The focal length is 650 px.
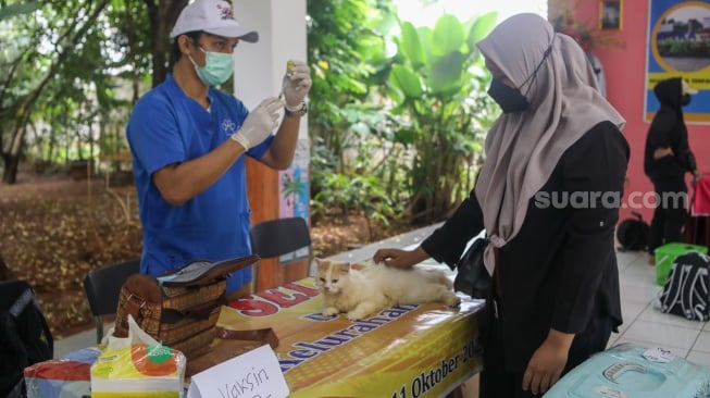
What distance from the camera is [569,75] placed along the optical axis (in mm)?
1654

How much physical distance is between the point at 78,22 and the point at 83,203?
9.06 ft

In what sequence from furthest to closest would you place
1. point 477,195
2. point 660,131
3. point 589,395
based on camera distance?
point 660,131 > point 477,195 > point 589,395

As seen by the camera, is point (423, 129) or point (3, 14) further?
point (423, 129)

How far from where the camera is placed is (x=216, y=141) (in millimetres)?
2135

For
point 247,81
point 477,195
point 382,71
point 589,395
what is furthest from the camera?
point 382,71

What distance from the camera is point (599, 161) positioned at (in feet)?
5.04

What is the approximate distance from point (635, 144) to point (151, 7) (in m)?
4.89

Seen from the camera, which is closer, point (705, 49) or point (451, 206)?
point (705, 49)

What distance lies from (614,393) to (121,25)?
19.2ft

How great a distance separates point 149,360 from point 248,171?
3102 millimetres

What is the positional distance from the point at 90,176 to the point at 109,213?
0.59 meters

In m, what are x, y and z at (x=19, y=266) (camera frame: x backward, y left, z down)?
(-5.55, 2.89, 0.58)

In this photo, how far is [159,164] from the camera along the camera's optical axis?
1889 millimetres

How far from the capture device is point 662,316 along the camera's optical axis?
441cm

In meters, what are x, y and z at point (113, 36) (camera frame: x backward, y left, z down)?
(-6.20, 2.32, -1.56)

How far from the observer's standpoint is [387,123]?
7680 mm

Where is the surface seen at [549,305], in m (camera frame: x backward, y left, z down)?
(-1.68, -0.51, 0.28)

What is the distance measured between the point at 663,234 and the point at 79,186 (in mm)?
6905

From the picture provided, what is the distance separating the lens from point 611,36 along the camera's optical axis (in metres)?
6.63

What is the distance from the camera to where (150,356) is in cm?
128

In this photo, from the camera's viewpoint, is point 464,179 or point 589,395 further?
point 464,179

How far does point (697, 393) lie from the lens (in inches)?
60.4
